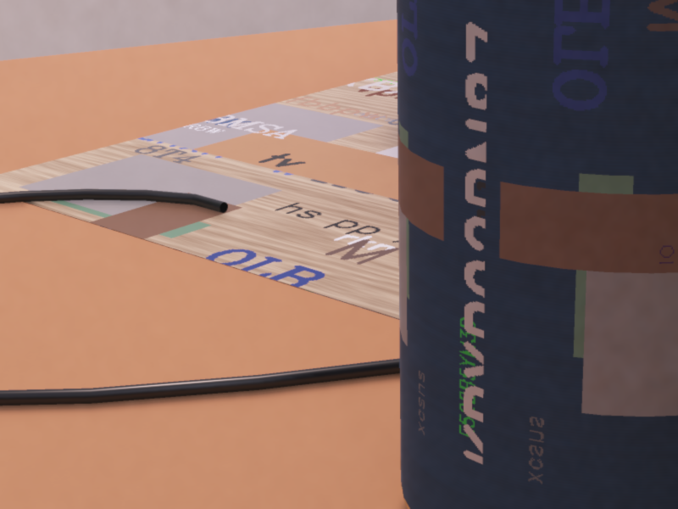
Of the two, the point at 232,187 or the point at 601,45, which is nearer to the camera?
the point at 601,45

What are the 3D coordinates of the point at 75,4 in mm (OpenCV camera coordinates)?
(-748, -707, 4301)

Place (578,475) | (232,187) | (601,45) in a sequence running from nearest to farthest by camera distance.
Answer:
(601,45), (578,475), (232,187)

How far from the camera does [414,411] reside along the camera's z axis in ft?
0.839

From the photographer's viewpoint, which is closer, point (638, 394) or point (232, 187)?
point (638, 394)

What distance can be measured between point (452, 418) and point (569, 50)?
0.213 ft

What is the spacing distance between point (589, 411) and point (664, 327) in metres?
0.017

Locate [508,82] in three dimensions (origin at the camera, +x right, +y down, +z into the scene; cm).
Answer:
(2.4, -2.5, 21.9)

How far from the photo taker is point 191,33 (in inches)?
181.85

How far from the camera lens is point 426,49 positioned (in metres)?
0.231

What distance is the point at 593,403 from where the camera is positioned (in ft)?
0.751

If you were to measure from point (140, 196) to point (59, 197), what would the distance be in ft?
0.081

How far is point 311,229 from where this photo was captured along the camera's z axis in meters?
0.430

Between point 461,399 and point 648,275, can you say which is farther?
point 461,399

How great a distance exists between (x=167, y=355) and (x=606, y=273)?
0.148 meters

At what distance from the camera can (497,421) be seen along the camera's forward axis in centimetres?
23.7

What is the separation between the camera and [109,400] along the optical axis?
320 millimetres

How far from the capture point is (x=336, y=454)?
0.297 metres

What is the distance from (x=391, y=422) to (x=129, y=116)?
28.1 centimetres

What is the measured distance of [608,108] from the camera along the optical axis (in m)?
0.214

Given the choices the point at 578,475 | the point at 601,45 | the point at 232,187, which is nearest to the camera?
the point at 601,45

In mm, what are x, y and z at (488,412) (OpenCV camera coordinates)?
(23, 25, 238)

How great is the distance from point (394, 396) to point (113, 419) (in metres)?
0.059
